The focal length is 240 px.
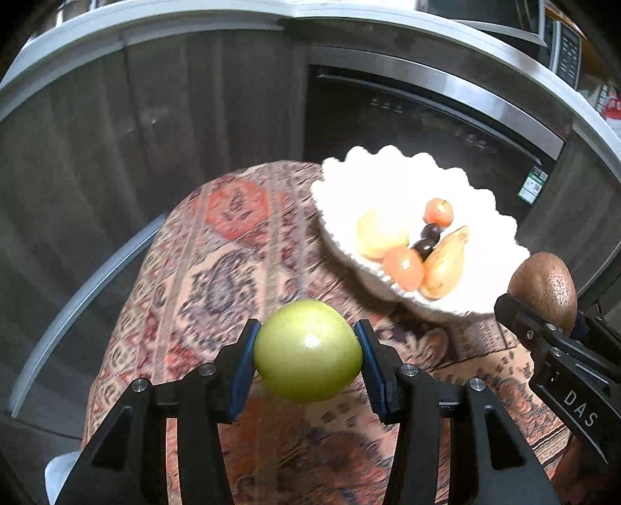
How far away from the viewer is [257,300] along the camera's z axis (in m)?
0.230

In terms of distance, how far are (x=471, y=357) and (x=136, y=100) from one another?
0.540 m

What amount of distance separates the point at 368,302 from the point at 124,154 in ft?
1.287

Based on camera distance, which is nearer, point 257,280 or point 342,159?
point 257,280

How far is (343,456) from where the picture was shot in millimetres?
142

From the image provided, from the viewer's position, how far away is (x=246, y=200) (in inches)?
13.00

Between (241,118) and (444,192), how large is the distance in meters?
0.417

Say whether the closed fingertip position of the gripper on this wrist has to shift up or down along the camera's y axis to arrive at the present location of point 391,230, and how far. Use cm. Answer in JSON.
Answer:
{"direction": "up", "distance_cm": 6.8}

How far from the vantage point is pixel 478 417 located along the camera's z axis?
4.7cm

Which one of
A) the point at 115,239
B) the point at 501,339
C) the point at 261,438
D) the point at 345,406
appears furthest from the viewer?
the point at 115,239

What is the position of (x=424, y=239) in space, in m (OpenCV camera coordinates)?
(0.138, -0.029, 0.258)

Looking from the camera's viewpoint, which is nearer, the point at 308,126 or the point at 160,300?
the point at 160,300

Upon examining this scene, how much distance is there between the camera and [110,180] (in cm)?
25.1

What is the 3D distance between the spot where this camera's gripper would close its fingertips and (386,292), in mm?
88

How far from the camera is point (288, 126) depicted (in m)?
0.563

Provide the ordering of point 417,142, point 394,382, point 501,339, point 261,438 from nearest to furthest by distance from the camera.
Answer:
point 394,382, point 261,438, point 501,339, point 417,142

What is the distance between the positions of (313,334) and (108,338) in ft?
1.617

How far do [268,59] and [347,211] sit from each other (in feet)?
1.353

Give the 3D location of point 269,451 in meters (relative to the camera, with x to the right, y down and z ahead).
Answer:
(-0.030, 0.146, 0.142)

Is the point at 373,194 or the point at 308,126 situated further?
the point at 308,126

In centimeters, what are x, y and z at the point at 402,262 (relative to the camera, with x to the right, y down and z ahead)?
(8.8, -0.1, 21.0)

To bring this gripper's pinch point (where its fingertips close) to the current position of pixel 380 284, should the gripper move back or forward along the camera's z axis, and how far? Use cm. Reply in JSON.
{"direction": "forward", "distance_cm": 5.3}

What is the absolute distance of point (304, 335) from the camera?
0.088 meters

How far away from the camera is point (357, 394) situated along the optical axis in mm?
177

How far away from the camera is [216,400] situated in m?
0.063

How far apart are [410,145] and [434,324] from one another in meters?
0.404

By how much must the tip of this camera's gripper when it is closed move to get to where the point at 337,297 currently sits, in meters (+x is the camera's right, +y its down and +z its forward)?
(0.030, -0.001, 0.108)
